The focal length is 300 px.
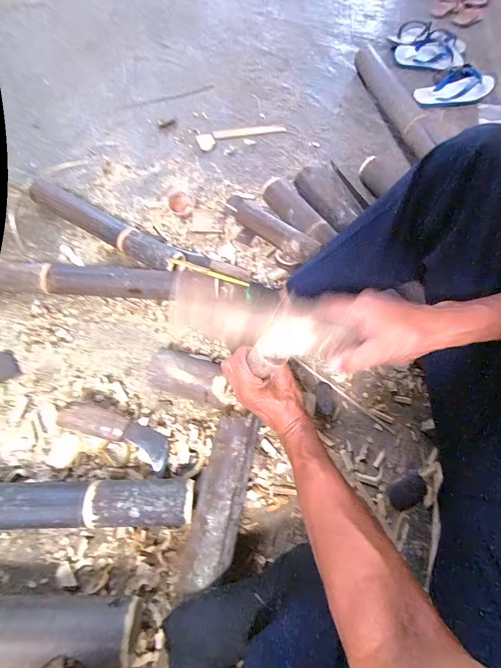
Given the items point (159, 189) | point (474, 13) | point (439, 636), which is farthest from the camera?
point (474, 13)

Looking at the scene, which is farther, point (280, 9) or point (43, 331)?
point (280, 9)

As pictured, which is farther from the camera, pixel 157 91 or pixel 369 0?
pixel 369 0

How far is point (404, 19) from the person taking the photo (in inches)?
47.93

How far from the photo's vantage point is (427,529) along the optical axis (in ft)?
1.697

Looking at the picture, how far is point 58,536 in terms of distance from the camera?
1.550 feet

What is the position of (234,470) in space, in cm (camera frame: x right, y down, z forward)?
(-2.5, 20.5, 45.3)

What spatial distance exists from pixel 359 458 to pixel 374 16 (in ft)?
5.795

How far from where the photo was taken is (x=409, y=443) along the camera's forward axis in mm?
575

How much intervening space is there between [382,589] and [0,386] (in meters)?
0.653

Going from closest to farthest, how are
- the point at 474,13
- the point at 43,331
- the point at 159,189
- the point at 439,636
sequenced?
the point at 439,636, the point at 43,331, the point at 159,189, the point at 474,13

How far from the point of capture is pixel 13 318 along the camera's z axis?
0.611 meters

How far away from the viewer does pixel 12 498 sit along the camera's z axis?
0.430 meters

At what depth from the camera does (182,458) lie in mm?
523

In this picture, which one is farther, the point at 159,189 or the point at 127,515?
the point at 159,189

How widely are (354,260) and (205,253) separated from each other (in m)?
0.382

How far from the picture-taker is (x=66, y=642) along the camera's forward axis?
374 millimetres

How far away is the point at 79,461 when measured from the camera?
0.517 meters

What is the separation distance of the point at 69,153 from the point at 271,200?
576 mm

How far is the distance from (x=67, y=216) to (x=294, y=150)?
656 millimetres

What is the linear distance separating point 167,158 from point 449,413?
0.908 metres

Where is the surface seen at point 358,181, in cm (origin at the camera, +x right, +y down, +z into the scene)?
(30.9, -43.4, 85.7)

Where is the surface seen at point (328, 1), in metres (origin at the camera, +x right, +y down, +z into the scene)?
(0.333, -1.425, 1.288)
